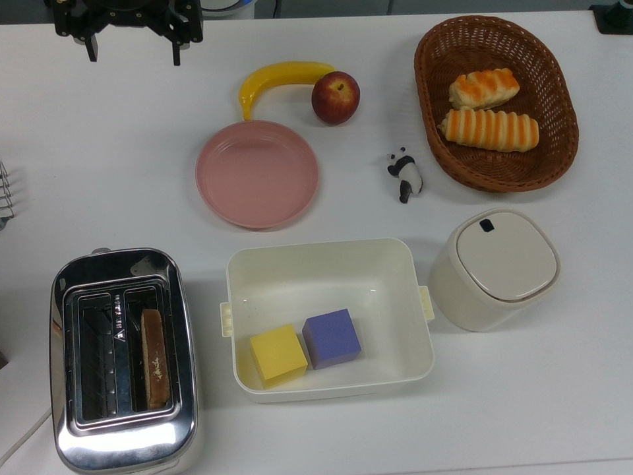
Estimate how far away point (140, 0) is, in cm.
54.7
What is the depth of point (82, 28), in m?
0.613
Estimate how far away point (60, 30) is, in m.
0.611
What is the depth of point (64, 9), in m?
0.583
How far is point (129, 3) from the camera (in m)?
0.543
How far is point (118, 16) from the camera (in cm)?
59.4
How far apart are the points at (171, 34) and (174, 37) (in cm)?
0.5
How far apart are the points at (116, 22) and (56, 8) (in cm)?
5.8
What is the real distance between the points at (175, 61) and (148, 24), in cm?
7.0
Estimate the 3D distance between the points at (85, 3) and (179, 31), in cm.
10.0
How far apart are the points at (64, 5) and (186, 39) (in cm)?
12.8
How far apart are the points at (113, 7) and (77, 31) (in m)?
0.092
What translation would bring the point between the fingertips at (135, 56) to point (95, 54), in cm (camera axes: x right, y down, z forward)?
-4.3, 0.1, -1.1
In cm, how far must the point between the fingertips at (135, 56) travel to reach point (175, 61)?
4.8
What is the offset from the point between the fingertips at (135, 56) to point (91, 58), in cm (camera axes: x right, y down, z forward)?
-4.6, 0.6, -1.3
